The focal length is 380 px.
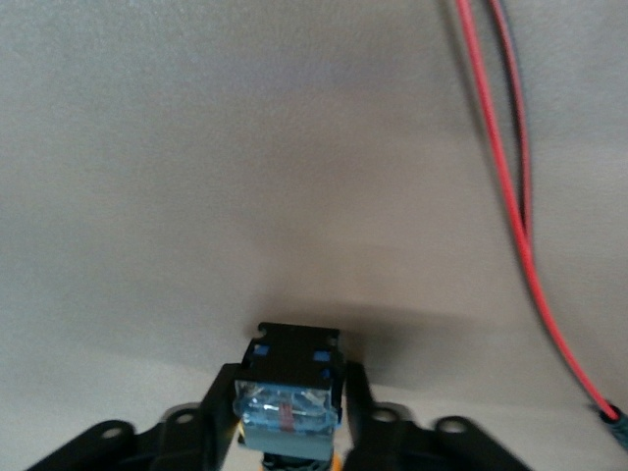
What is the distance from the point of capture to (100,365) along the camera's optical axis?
181 mm

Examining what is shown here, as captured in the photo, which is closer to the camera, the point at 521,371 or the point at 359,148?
the point at 359,148

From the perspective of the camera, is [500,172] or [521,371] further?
[521,371]

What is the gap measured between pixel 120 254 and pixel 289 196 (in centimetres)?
7.3

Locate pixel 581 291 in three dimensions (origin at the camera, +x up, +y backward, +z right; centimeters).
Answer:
(-1.6, -11.9, 8.4)

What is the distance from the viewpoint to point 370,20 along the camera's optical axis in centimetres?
9.3

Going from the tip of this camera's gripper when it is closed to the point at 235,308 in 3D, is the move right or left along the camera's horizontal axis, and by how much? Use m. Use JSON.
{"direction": "left", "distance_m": 0.021}

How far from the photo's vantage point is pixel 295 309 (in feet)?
0.468

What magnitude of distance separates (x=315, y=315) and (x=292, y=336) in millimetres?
11

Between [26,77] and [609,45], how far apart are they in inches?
6.25

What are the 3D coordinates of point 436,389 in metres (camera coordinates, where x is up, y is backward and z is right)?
(-0.059, -0.151, 0.047)

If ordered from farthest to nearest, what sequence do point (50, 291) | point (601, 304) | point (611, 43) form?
1. point (50, 291)
2. point (601, 304)
3. point (611, 43)

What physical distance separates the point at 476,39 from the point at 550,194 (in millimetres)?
47

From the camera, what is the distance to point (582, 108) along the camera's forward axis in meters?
0.094

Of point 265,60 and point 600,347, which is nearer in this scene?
point 265,60

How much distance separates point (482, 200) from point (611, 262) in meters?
0.044

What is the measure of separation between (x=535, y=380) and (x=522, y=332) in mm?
25

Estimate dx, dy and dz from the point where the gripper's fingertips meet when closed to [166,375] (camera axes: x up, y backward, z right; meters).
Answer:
(-0.001, -0.011, -0.060)

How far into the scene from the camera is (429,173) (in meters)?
0.109

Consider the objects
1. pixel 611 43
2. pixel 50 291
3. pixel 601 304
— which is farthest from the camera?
pixel 50 291

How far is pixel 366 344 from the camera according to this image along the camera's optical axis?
0.477 ft

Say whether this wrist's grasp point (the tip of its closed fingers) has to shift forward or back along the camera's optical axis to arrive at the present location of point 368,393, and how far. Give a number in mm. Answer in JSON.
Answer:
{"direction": "back", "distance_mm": 32}

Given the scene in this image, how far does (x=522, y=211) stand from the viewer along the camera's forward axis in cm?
11.0

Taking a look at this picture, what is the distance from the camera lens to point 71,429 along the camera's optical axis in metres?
0.215

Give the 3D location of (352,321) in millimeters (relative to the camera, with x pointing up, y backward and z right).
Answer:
(-30, -141, 13)

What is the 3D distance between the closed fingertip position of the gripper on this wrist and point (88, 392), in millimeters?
113

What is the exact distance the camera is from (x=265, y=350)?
0.134 m
